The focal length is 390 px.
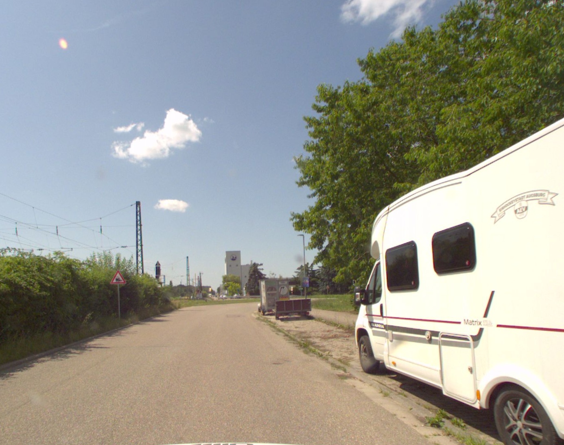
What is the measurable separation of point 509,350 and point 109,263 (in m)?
22.2

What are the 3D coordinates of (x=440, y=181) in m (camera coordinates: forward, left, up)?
(4.86, -1.68, 0.39)

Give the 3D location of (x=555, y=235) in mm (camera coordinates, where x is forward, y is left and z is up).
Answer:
(3321, -1960, -132)

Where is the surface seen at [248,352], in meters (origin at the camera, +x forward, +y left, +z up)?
(9.71, 0.90, -3.27)

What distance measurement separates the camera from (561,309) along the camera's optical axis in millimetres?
3209

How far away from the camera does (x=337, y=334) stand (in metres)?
13.2

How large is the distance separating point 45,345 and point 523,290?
10530mm

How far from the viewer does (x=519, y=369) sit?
3520 millimetres

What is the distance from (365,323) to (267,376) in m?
2.04

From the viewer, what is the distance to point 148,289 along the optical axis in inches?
1079

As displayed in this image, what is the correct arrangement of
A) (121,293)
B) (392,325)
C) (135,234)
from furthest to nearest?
1. (135,234)
2. (121,293)
3. (392,325)

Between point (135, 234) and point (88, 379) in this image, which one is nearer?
point (88, 379)

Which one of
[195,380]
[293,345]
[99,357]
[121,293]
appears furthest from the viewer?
[121,293]

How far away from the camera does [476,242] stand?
4.17 metres

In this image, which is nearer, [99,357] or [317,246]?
[99,357]

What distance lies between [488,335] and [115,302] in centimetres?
1953

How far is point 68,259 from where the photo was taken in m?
14.3

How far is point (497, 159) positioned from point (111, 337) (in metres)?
12.9

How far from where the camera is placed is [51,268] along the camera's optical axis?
1166 cm

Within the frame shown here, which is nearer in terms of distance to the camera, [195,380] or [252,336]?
[195,380]

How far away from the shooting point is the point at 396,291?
5.85m

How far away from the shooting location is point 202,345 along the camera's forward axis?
35.6 feet

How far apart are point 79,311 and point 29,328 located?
143 inches
